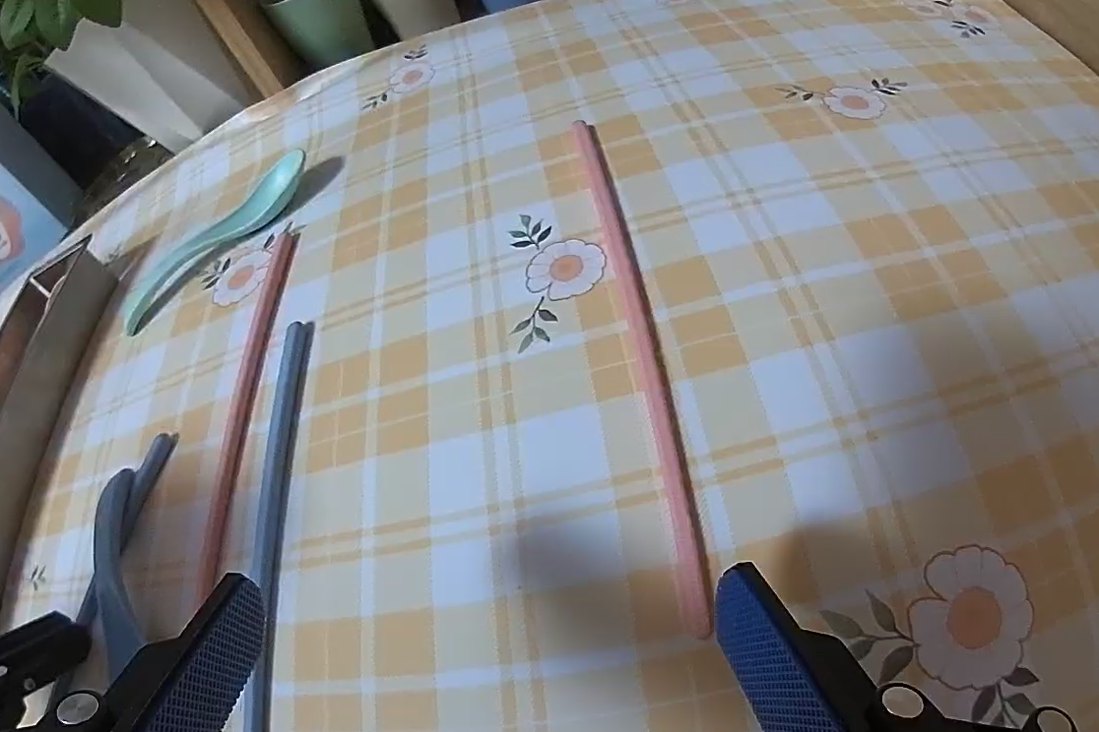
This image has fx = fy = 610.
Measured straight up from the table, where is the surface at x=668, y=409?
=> 0 millimetres
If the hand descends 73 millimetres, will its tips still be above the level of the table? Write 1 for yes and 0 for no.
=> 0
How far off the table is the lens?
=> 156 millimetres
